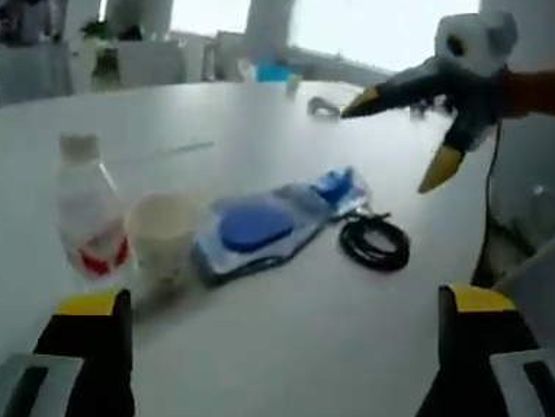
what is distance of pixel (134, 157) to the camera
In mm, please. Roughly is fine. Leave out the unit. 547
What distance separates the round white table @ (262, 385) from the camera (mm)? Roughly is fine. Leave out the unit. 237
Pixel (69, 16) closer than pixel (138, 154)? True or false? false
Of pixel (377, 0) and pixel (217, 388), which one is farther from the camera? pixel (377, 0)
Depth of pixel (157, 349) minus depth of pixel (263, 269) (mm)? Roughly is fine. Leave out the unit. -120
